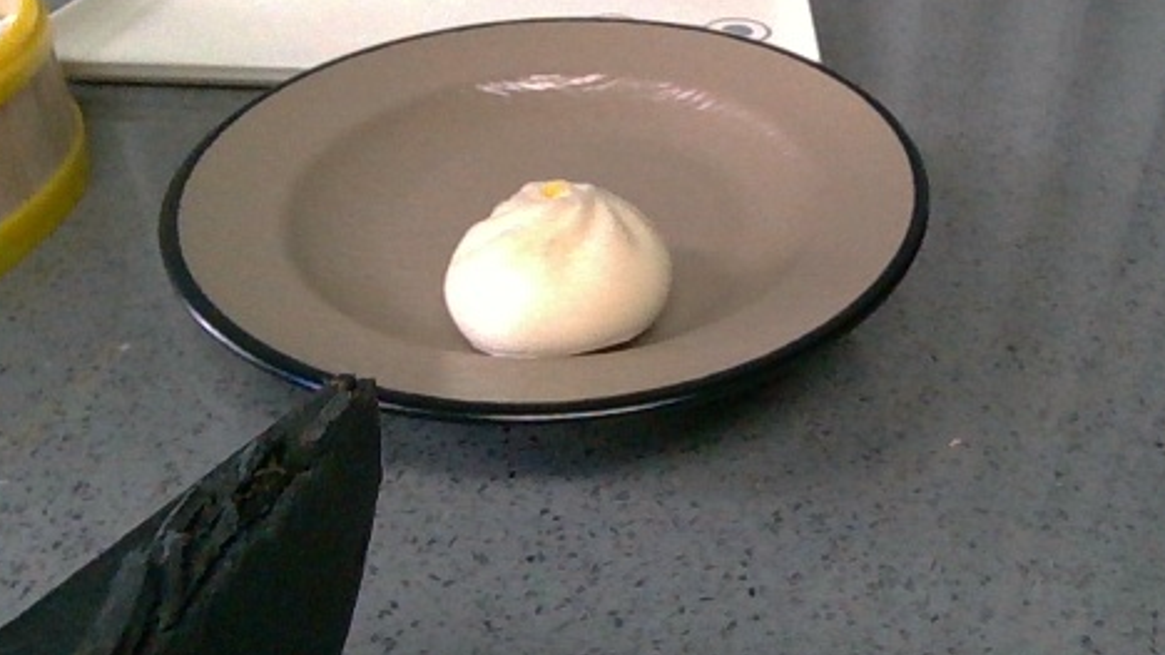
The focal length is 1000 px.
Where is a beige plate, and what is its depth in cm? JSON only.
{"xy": [757, 173], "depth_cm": 34.7}
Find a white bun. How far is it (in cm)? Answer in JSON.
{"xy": [558, 267], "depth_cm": 23.8}
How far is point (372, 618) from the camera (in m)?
0.221
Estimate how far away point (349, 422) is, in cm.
9.0
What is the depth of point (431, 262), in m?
0.320
